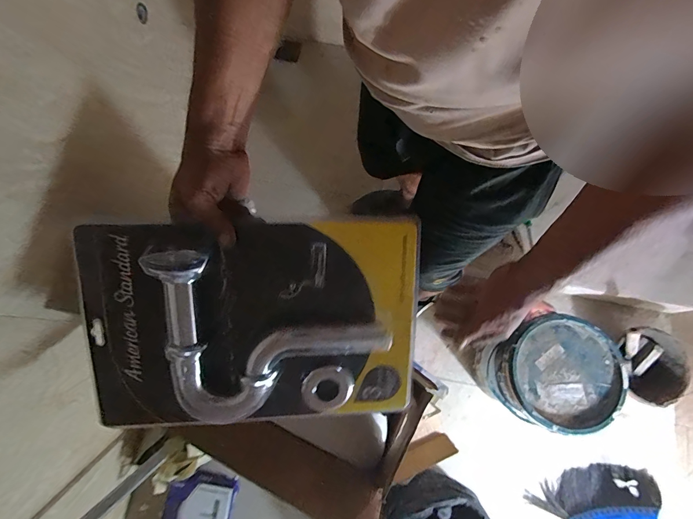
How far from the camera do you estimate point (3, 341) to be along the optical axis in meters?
0.61

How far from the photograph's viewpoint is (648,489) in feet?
3.75

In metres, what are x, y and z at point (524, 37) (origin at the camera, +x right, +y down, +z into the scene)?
(0.102, -0.127, 0.207)

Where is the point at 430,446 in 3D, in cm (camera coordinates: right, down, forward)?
(26.2, 58.1, 112.4)

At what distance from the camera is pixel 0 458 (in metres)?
0.65

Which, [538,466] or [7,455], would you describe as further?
[538,466]

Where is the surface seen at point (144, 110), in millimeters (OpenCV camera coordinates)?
(-487, -359, 873)

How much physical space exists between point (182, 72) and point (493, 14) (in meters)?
0.97

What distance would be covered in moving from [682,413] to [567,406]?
0.61 m

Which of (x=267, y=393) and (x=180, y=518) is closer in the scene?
(x=267, y=393)

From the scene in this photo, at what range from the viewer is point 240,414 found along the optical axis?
43.8 cm

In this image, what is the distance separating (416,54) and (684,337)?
148.0cm

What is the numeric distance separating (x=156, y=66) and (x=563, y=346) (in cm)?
125.8

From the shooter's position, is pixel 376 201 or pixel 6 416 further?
pixel 376 201

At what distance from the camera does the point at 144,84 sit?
85.1 cm

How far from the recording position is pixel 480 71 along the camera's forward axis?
25.2cm

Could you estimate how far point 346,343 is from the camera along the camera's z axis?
0.44 m

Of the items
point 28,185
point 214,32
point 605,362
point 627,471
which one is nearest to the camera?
point 214,32

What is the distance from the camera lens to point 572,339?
38.59 inches

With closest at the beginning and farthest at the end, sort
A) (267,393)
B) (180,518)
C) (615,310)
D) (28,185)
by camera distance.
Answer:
(267,393) < (28,185) < (180,518) < (615,310)

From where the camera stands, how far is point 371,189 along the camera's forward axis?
133.1 cm

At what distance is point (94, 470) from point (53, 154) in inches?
31.20

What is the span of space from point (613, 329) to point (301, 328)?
135.2 cm
